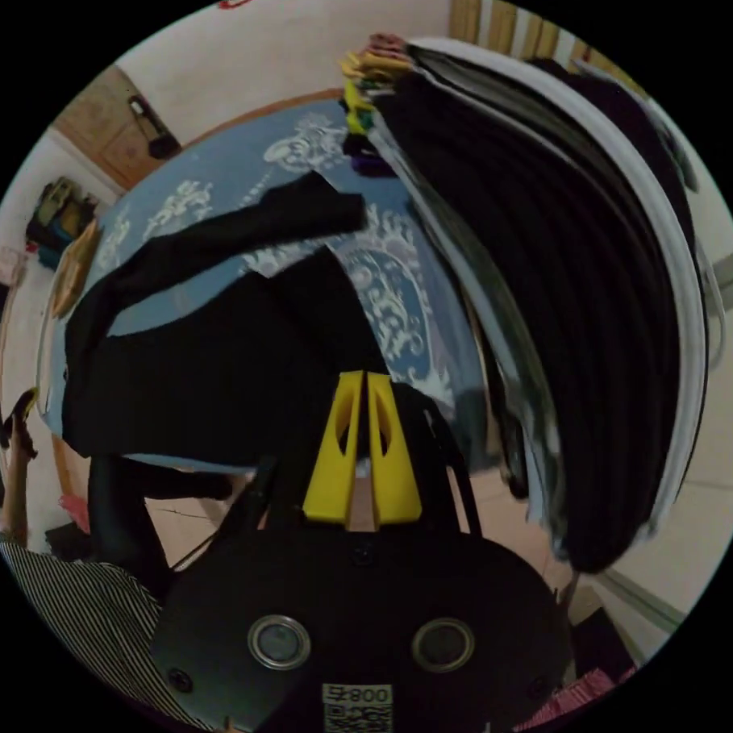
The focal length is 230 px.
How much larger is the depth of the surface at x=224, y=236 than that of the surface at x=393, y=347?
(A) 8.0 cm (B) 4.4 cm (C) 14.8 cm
B
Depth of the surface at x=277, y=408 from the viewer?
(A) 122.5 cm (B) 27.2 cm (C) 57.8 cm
B
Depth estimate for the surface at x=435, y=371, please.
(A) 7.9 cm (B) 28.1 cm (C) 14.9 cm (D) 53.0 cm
B
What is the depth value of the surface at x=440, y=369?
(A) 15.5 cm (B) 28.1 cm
B
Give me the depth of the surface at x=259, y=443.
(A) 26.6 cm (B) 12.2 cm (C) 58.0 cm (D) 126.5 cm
A
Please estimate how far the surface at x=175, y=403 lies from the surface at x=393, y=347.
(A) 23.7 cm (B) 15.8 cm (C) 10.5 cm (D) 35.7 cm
D
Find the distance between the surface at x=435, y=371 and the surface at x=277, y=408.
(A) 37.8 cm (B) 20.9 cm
B
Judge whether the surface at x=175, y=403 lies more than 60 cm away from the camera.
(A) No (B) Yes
A
